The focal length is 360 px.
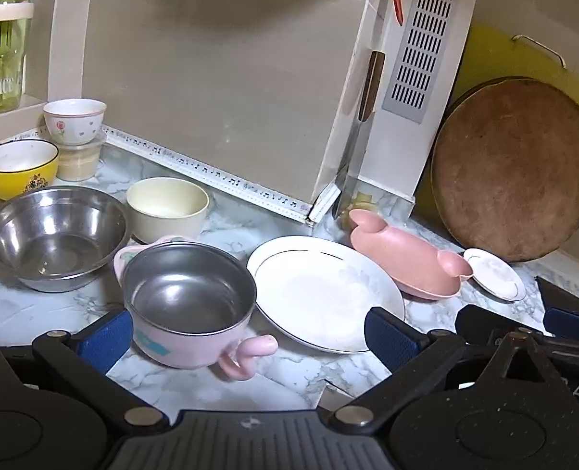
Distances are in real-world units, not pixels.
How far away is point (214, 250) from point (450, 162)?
0.484 m

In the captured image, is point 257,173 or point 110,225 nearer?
point 110,225

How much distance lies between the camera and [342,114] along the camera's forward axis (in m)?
0.464

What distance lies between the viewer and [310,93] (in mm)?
433

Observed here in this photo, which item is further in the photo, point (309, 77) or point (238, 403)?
point (309, 77)

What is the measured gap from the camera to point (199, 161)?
0.538m

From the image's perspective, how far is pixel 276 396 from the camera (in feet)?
1.054

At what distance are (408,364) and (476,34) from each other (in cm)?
75.2

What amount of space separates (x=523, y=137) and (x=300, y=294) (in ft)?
1.646

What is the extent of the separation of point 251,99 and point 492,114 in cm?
42.8

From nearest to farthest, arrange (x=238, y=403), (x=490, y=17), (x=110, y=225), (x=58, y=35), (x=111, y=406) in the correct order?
(x=111, y=406) < (x=238, y=403) < (x=110, y=225) < (x=58, y=35) < (x=490, y=17)

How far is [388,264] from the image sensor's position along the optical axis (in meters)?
0.565

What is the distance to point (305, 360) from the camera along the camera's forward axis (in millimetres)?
368

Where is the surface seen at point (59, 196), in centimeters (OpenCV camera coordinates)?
(-30.1, -4.9, 40.4)

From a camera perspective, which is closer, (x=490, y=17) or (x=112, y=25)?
(x=112, y=25)

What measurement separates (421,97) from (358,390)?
51.0 centimetres

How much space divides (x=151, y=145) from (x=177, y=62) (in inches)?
6.01

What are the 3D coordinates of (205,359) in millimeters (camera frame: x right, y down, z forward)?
(-73, 111, 300)

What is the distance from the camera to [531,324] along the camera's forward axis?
53.3 centimetres

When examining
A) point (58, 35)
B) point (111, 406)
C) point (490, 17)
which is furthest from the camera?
point (490, 17)

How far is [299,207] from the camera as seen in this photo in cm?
51.0

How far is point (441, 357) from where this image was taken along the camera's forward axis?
0.084 meters

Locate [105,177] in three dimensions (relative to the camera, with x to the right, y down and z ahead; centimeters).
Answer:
(-32.2, -10.1, 57.1)
